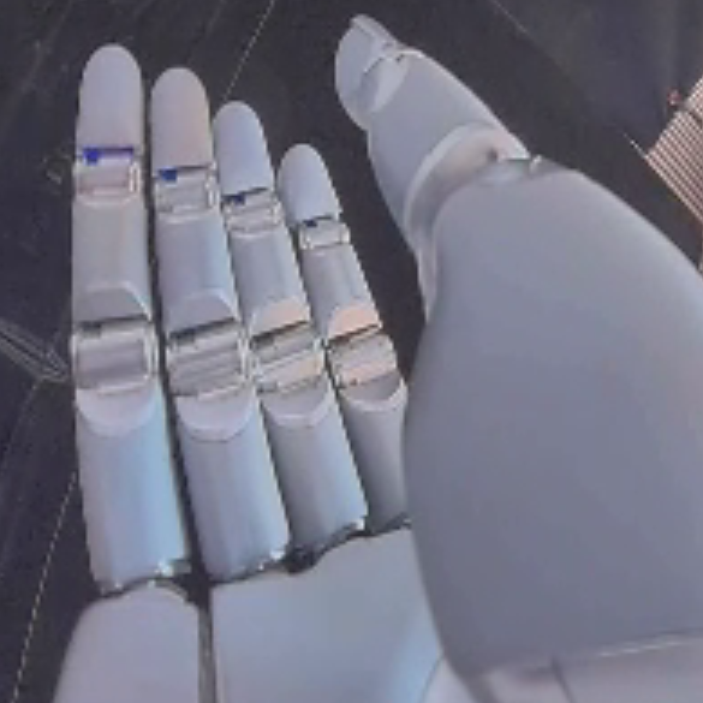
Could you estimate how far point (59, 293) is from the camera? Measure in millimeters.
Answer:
655 mm
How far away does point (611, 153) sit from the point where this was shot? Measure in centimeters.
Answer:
100.5 cm
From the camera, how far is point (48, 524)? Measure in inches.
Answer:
26.1 in
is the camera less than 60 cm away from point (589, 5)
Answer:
no
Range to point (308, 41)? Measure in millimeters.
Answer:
757 mm
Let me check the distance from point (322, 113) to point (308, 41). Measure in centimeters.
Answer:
10.6 cm
